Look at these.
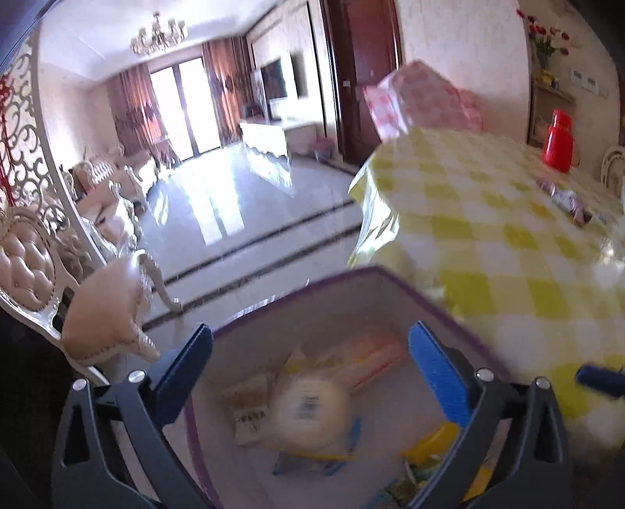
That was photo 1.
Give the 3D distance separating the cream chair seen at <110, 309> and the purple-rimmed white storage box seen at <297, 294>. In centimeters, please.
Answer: 79.2
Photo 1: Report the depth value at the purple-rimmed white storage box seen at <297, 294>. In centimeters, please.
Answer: 25.9
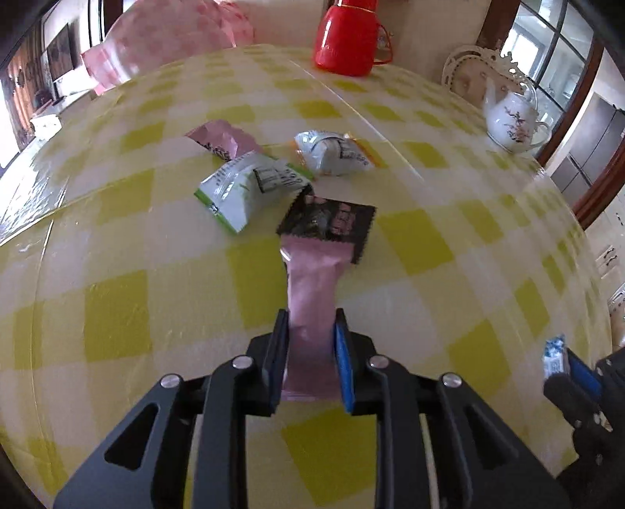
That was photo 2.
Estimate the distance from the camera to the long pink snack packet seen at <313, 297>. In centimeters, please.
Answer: 11.4
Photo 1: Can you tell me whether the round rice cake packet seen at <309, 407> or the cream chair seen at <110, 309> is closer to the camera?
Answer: round rice cake packet
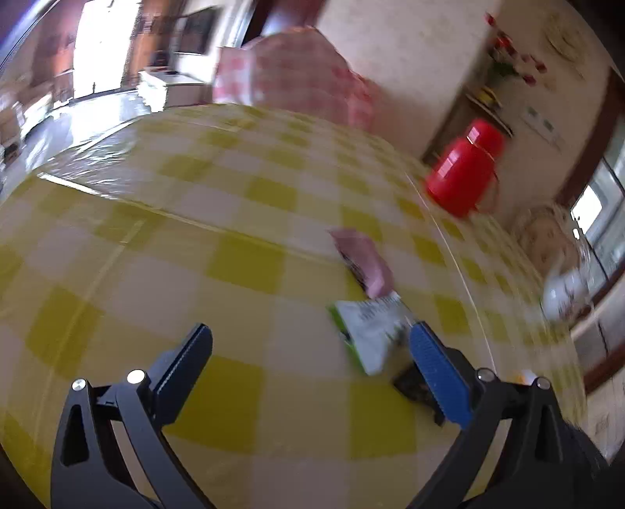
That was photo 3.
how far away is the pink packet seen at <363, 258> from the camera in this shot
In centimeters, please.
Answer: 21.8
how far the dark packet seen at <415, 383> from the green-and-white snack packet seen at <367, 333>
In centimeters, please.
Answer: 5.7
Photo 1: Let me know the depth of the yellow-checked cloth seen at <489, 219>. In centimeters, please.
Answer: 28.4
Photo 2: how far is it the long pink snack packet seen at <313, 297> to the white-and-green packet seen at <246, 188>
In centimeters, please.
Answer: 9.0
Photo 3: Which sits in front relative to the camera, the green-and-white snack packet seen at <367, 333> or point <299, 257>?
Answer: green-and-white snack packet seen at <367, 333>
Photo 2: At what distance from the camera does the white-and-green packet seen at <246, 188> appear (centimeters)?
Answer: 15.5
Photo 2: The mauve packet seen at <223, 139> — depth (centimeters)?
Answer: 19.0
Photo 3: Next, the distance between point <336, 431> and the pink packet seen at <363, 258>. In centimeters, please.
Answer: 14.8
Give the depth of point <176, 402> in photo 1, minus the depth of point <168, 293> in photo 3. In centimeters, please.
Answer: -8.1
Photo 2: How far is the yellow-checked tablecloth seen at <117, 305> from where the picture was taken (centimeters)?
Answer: 11.6
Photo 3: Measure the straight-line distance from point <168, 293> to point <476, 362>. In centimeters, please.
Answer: 30.2
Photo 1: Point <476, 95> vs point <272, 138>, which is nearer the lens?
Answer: point <476, 95>
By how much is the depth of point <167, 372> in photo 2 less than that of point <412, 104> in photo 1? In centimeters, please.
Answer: 91.6
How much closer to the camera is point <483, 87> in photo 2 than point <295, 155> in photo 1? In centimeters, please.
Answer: 234.5
